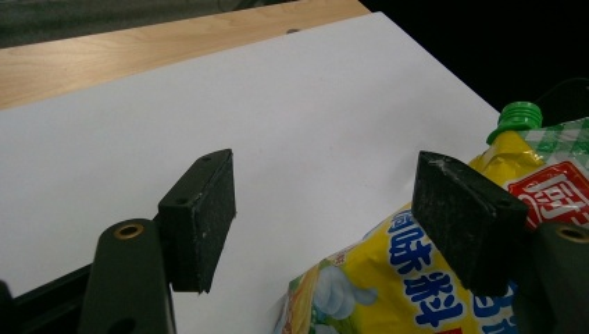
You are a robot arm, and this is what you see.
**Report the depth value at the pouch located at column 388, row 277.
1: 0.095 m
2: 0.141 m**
2

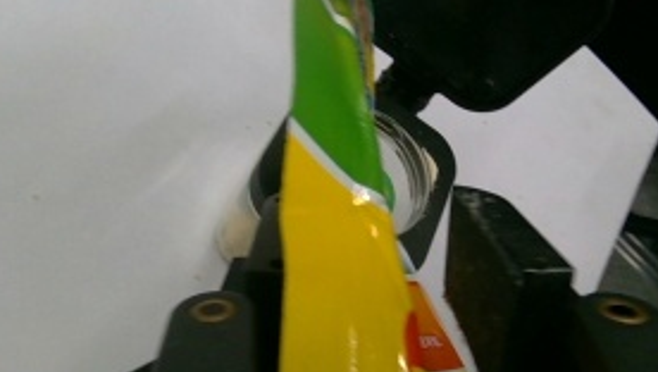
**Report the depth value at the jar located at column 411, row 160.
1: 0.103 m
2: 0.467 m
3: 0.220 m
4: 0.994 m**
3

